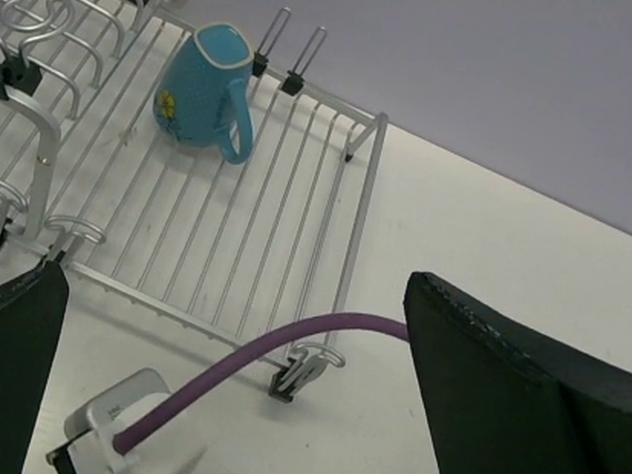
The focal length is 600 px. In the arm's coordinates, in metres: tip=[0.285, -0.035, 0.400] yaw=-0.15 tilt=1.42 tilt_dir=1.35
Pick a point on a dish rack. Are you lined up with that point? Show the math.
Dish rack: at (9, 80)
Going straight down, the gripper lands at: (123, 391)
Gap right in the picture ≈ -0.078 m
Gap up in the picture ≈ 0.158 m
Picture right, in the arm's axes = (cos(yaw), sin(yaw)) = (cos(-0.15), sin(-0.15)) = (0.989, -0.149)
Picture up, in the arm's axes = (-sin(yaw), cos(yaw)) = (0.149, 0.989)
Move = gap right × picture right + gap up × picture up = -0.078 × (0.989, -0.149) + 0.158 × (0.149, 0.989) = (-0.054, 0.168) m
Goal = tip + move = (0.285, -0.035) + (-0.054, 0.168) = (0.231, 0.133) m
Distance to move = √((-0.054)² + 0.168²) = 0.176 m
Lined up (within 0.02 m)? 0.176 ≥ 0.02, so no
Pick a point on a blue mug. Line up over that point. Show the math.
Blue mug: at (201, 98)
Going straight down, the gripper lands at: (123, 391)
Gap right in the picture ≈ 0.063 m
Gap up in the picture ≈ 0.290 m
Picture right, in the arm's axes = (cos(yaw), sin(yaw)) = (cos(-0.15), sin(-0.15)) = (0.989, -0.149)
Picture up, in the arm's axes = (-sin(yaw), cos(yaw)) = (0.149, 0.989)
Move = gap right × picture right + gap up × picture up = 0.063 × (0.989, -0.149) + 0.290 × (0.149, 0.989) = (0.106, 0.277) m
Goal = tip + move = (0.285, -0.035) + (0.106, 0.277) = (0.391, 0.242) m
Distance to move = √(0.106² + 0.277²) = 0.297 m
Lined up to begin with (within 0.02 m)? 0.297 ≥ 0.02, so no
